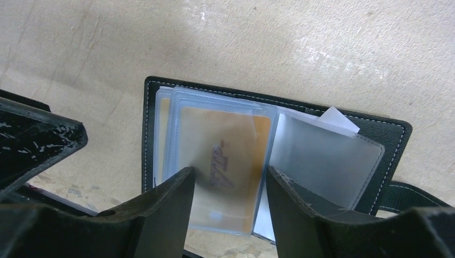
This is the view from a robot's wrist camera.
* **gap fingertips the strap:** 4 inches
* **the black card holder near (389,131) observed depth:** 5 inches
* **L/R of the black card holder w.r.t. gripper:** Right
